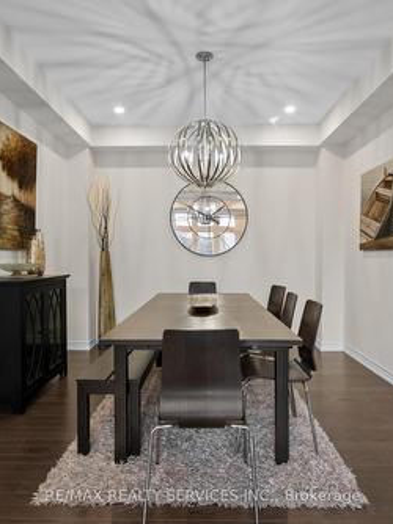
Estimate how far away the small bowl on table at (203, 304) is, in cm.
310.9
